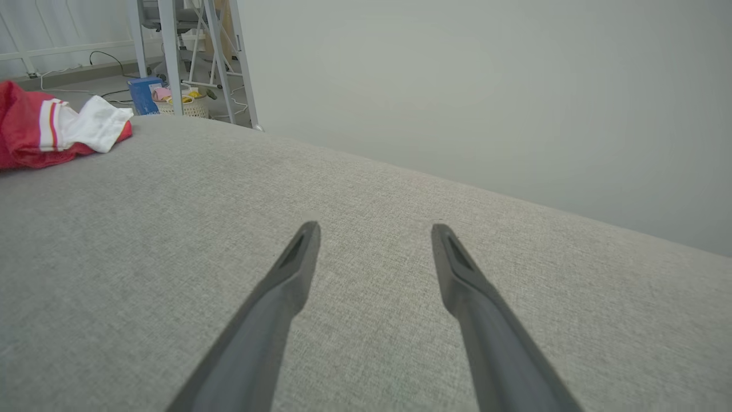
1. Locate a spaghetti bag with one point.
not visible
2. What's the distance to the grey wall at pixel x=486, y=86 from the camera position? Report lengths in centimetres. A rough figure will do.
43
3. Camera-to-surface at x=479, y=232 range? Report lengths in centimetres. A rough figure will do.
22
